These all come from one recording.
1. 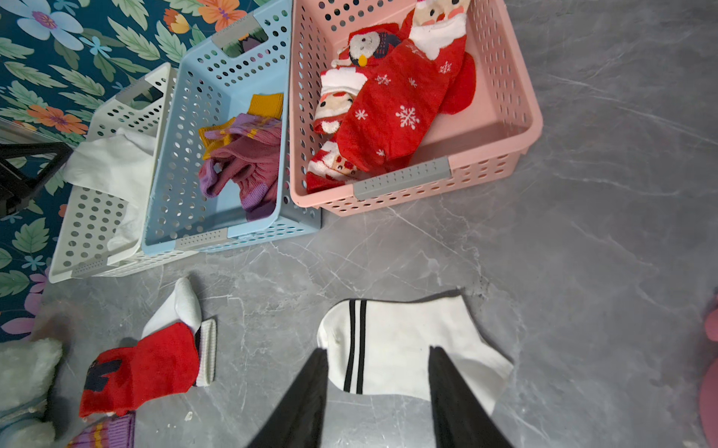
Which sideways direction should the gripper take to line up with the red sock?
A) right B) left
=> B
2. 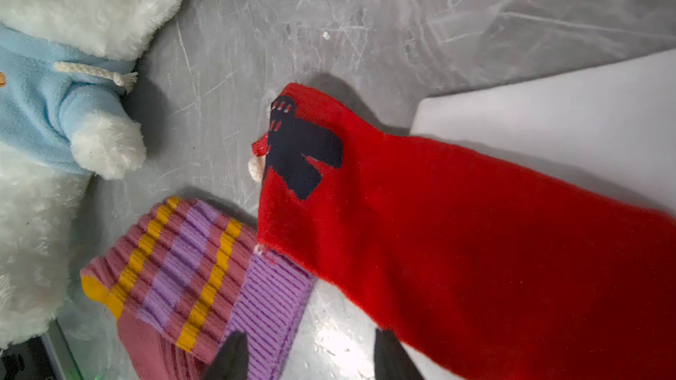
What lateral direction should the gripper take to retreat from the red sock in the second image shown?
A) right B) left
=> B
